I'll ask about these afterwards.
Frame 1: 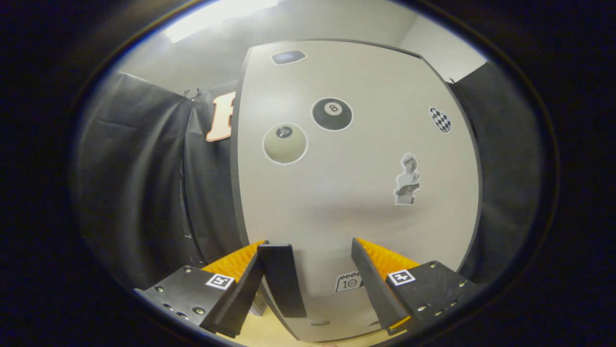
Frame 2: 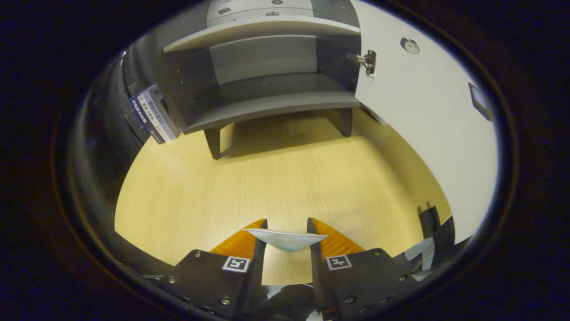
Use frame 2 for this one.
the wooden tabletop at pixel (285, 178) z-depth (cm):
29
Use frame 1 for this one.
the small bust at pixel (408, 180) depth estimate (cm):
15
